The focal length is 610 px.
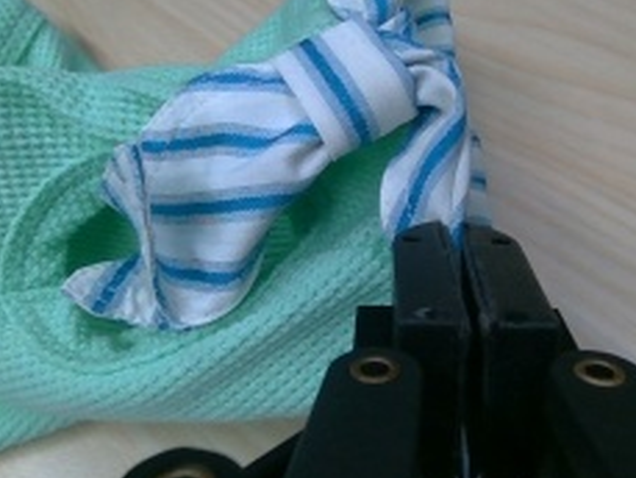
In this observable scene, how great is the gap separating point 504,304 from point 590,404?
0.055 ft

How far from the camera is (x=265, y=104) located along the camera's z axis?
10.9 cm

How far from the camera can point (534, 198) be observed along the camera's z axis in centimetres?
16.9

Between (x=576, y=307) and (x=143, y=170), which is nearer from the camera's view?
(x=143, y=170)

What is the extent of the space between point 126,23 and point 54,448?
0.160 meters

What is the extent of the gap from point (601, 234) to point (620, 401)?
111mm

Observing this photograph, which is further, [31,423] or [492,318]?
[31,423]

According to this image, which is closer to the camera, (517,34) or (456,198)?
(456,198)

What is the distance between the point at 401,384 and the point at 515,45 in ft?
0.558

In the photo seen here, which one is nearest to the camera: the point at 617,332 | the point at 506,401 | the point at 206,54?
the point at 506,401

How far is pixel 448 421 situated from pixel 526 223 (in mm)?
106

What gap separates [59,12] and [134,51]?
0.046 metres

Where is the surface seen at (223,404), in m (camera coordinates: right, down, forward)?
(-0.019, 0.034, 0.127)

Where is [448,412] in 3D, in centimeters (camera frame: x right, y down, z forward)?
(1.6, 2.1, 7.3)

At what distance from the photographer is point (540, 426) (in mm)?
71

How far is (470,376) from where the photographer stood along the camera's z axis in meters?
0.075

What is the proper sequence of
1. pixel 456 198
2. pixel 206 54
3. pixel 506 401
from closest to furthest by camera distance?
pixel 506 401, pixel 456 198, pixel 206 54

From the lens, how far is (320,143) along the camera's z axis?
113 millimetres

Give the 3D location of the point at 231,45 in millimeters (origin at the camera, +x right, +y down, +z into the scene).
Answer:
(-31, -71, 224)

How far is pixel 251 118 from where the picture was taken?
0.110 metres

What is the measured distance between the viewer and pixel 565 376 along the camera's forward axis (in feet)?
0.214

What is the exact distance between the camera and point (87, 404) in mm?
131

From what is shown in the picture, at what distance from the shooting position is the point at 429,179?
0.106 m
